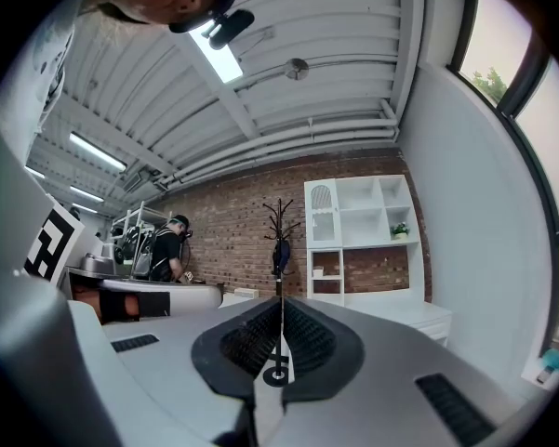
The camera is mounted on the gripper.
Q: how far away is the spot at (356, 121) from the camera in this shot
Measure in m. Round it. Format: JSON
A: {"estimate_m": 1.2}
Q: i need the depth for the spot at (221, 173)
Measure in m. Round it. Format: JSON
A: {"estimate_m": 2.3}
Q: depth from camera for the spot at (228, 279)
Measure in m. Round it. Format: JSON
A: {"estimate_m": 1.8}
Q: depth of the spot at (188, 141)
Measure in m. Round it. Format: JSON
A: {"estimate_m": 1.9}
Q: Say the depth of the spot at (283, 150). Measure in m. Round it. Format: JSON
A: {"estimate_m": 1.8}
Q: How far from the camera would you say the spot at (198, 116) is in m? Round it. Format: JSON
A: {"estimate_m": 1.5}
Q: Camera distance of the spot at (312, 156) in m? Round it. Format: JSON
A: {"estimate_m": 1.8}
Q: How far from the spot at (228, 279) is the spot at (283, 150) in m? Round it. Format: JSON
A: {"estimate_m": 1.9}
